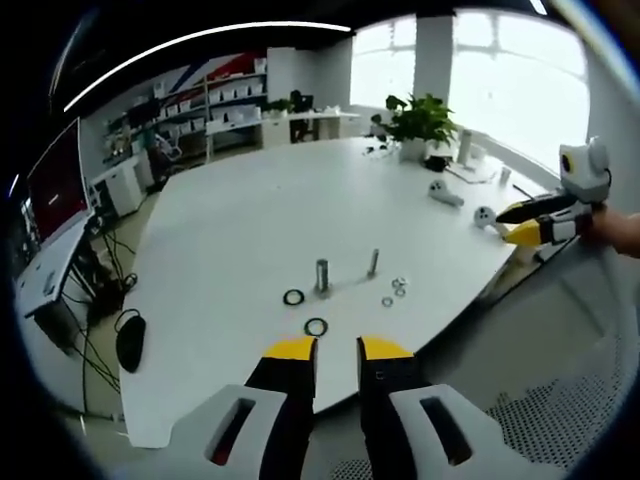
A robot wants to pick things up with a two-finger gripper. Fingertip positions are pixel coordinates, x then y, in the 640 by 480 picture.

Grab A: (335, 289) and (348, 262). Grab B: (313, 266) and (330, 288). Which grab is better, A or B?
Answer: B

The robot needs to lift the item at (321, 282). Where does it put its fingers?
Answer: [[311, 275], [334, 279]]

